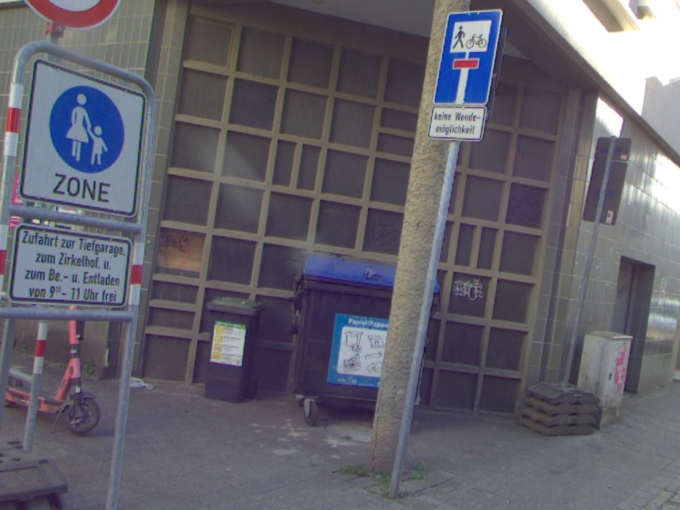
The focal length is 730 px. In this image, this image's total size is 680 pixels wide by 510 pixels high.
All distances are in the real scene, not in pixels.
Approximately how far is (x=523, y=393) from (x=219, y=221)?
3.66 meters

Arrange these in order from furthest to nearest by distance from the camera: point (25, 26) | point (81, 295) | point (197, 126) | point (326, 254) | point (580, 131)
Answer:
point (25, 26) → point (580, 131) → point (197, 126) → point (326, 254) → point (81, 295)

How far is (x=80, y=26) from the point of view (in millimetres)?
3668

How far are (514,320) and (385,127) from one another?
243 centimetres

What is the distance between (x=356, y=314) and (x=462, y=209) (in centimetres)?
191

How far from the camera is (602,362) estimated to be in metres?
7.82

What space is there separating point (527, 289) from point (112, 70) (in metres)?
4.78

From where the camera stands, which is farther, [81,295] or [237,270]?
[237,270]

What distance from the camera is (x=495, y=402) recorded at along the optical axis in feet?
25.4

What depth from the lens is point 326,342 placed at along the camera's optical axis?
6260 millimetres

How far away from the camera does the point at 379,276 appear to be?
6357mm

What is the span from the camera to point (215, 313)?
686cm

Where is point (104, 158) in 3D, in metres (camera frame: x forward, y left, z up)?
(3.42, 1.08, 0.43)

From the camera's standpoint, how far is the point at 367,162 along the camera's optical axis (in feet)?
24.5

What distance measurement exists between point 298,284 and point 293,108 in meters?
1.71

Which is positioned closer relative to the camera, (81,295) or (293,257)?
(81,295)

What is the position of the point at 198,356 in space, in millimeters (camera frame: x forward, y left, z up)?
(7248, 1383, -967)

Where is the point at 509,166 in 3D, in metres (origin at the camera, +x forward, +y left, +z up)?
(7.63, -1.82, 0.91)

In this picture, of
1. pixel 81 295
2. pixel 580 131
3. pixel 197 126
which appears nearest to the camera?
pixel 81 295

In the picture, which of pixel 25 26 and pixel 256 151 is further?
pixel 25 26

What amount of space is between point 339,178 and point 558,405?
312 centimetres

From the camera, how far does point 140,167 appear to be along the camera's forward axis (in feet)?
11.6

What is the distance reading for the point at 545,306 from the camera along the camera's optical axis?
25.2 ft
